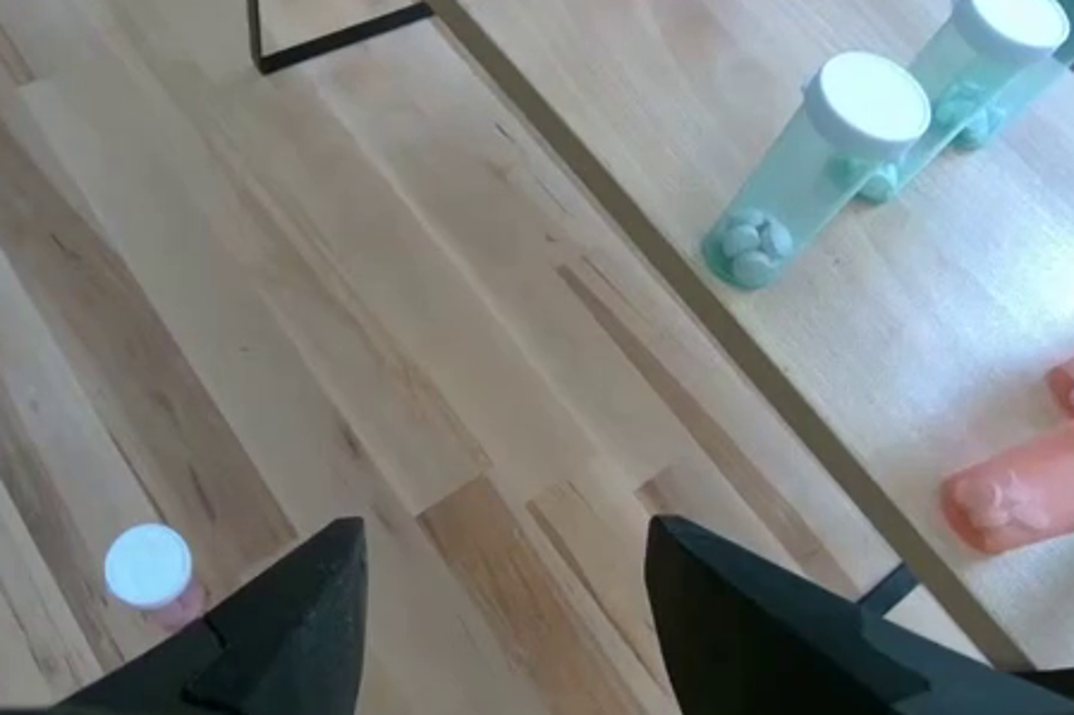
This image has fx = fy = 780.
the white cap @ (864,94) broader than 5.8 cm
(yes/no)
no

